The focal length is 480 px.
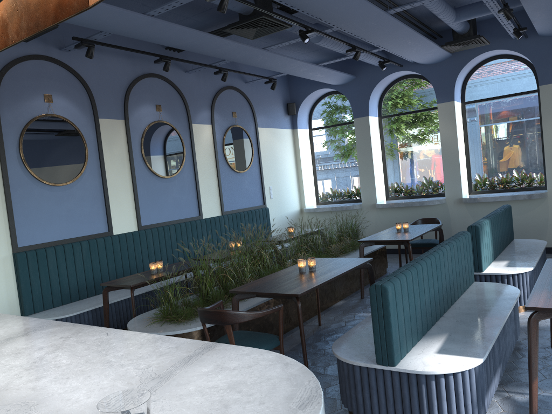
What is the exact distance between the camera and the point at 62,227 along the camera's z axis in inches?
225

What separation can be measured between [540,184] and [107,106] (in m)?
7.02

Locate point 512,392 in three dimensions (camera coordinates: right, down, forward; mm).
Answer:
(1642, 1283, 3313)

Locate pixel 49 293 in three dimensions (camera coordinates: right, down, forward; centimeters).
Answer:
(-258, 99, 545)

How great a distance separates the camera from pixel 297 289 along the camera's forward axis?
381 centimetres

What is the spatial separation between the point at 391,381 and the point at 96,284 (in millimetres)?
4234

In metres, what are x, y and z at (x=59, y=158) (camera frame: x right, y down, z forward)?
(-2.59, -0.58, 5.71)

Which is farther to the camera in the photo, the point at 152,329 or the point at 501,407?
the point at 152,329

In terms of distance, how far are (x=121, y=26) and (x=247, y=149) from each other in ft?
13.3

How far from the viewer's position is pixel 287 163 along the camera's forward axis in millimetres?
9879

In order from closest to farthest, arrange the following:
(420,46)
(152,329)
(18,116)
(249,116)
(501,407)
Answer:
1. (501,407)
2. (152,329)
3. (18,116)
4. (420,46)
5. (249,116)

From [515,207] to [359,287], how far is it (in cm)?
326

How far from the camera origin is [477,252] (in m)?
4.99

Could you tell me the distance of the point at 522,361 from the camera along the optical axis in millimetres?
3780

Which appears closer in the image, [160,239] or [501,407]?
[501,407]

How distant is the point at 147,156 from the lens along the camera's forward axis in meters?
6.83

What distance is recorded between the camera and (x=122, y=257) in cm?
629

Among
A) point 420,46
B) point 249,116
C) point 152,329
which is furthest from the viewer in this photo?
point 249,116

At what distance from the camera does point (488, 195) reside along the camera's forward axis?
8067 mm

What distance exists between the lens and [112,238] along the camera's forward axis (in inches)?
244

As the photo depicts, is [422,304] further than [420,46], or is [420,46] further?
[420,46]

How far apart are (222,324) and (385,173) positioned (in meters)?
6.97

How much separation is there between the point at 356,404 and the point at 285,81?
7955 millimetres
